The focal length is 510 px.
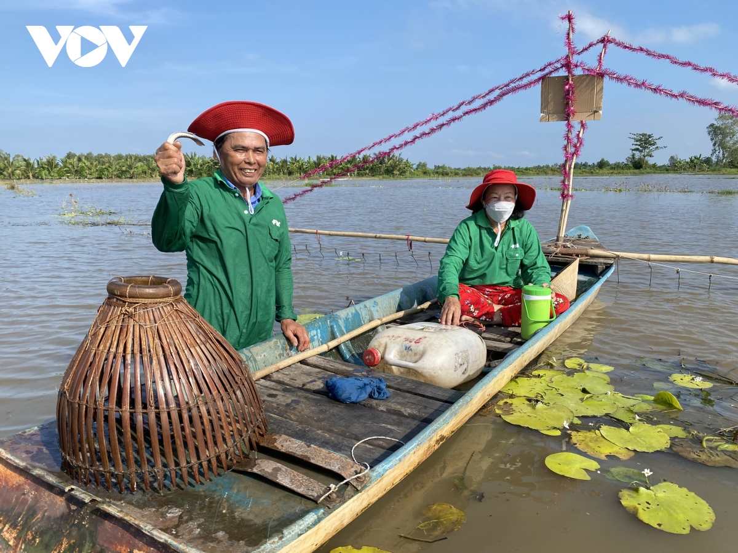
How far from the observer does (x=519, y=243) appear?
15.5ft

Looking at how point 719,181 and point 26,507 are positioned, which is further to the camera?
point 719,181

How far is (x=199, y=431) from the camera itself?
1.93 meters

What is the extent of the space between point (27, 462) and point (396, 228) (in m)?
11.9

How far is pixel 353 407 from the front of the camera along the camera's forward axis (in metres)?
2.90

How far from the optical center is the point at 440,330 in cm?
363

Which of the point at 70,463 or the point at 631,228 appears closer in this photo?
the point at 70,463

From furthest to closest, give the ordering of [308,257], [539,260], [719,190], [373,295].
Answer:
[719,190]
[308,257]
[373,295]
[539,260]

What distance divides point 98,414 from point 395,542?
4.84 ft

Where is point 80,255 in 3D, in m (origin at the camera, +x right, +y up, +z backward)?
(-5.50, 0.40, -9.65)

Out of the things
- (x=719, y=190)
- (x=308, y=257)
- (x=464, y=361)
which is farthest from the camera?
(x=719, y=190)

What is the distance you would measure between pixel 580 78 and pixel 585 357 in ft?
12.1

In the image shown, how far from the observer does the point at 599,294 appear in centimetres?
743

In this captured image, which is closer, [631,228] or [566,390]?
[566,390]

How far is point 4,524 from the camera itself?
6.34 feet

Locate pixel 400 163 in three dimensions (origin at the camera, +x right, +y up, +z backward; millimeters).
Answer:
(3040, 11106, -49594)

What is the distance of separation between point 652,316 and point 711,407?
8.56 ft

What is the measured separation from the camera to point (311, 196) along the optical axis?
1132 inches

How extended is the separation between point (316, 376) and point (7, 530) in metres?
1.76

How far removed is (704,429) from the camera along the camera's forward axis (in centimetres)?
344

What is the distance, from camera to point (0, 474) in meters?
2.05

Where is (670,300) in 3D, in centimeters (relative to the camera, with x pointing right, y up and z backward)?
(408, -33, -685)

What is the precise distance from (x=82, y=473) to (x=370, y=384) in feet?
5.11
